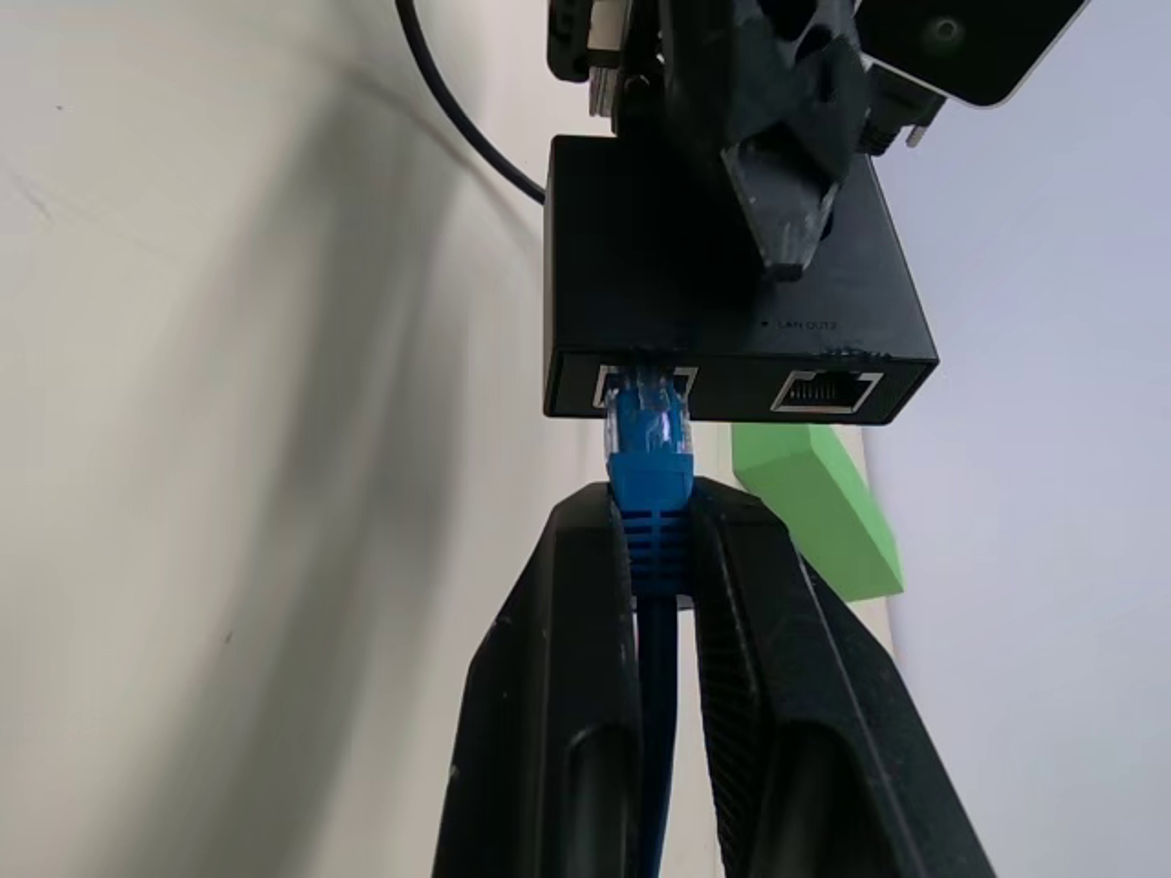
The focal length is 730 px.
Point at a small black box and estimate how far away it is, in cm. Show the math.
Position in the image: (648, 278)
Endpoints: (545, 276), (913, 287)
Apparent size = √((913 − 545)² + (287 − 276)²) = 368 px
True size ≈ 5.5 cm
Depth = focal length × true size / apparent size = 730 × 5.5 / 368 = 10.9 cm
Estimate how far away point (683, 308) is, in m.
0.101
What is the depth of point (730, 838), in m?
0.067
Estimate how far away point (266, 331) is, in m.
0.165
